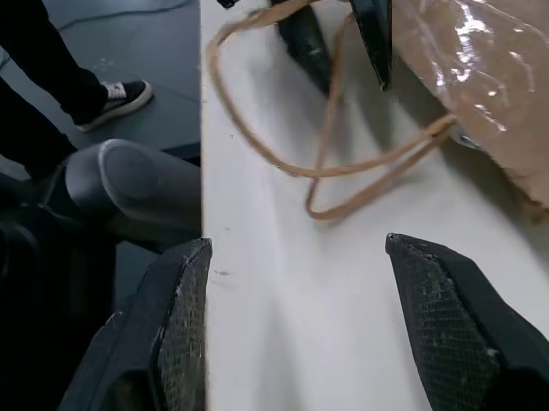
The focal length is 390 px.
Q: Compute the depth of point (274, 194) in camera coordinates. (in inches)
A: 8.4 in
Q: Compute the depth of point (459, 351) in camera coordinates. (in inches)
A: 2.7 in
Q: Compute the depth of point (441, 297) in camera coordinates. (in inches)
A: 2.9 in
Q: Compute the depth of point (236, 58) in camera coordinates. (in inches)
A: 10.4 in
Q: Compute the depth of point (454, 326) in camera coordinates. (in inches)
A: 2.8 in
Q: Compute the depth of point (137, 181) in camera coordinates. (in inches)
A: 14.3 in
